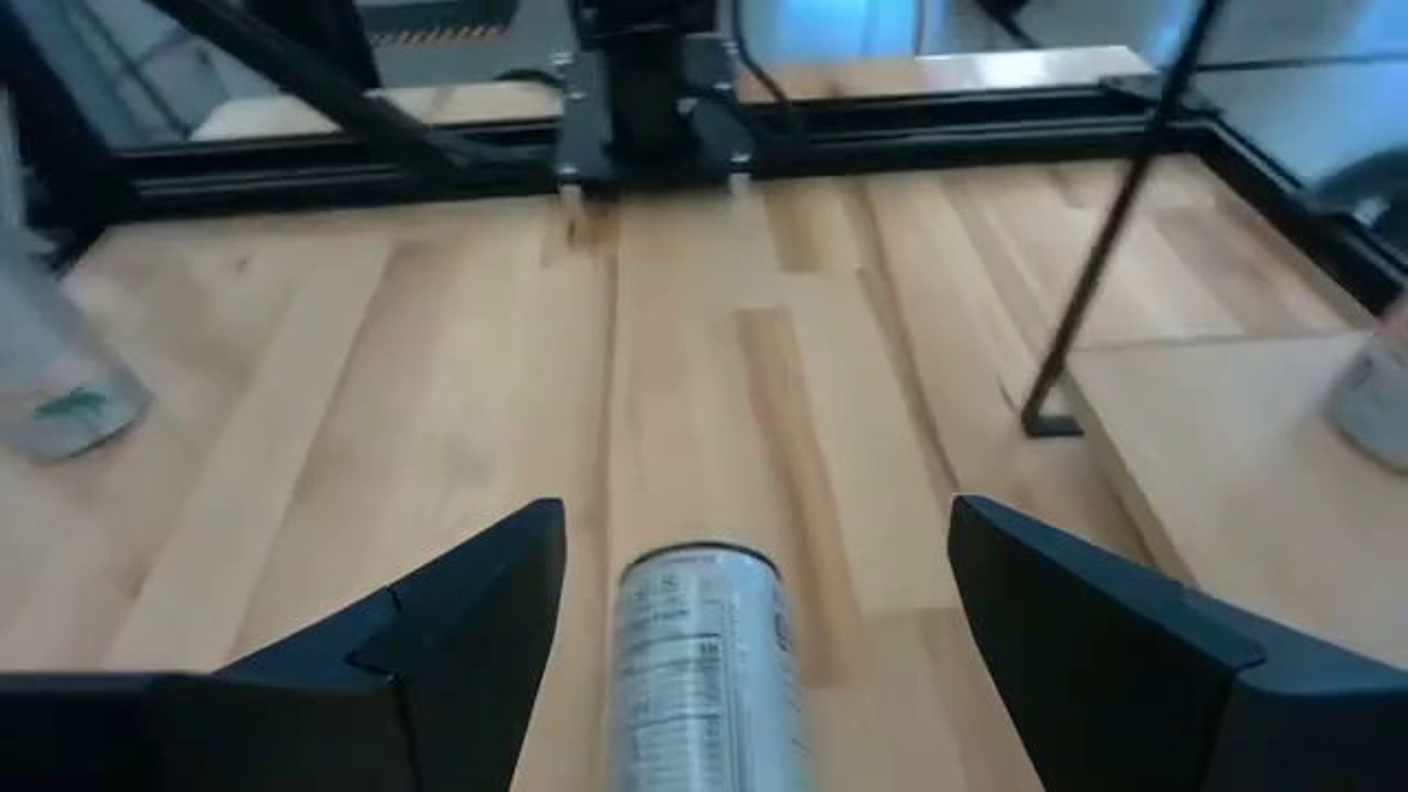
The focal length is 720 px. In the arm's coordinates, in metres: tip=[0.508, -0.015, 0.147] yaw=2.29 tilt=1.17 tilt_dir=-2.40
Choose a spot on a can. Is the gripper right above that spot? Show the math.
Can: at (698, 650)
Where the gripper would land: (753, 754)
Gap right in the image ≈ -0.013 m
Gap up in the image ≈ 0.026 m
Image right, in the arm's axes = (cos(yaw), sin(yaw)) = (cos(2.29), sin(2.29)) = (-0.659, 0.752)
Image up, in the arm's axes = (-sin(yaw), cos(yaw)) = (-0.752, -0.659)
Move = gap right × image right + gap up × image up = -0.013 × (-0.659, 0.752) + 0.026 × (-0.752, -0.659) = (-0.011, -0.027) m
Goal = tip + move = (0.508, -0.015) + (-0.011, -0.027) = (0.497, -0.042) m
Distance to move = √((-0.011)² + (-0.027)²) = 0.029 m
Lined up (within 0.02 m)? 0.029 ≥ 0.02, so no
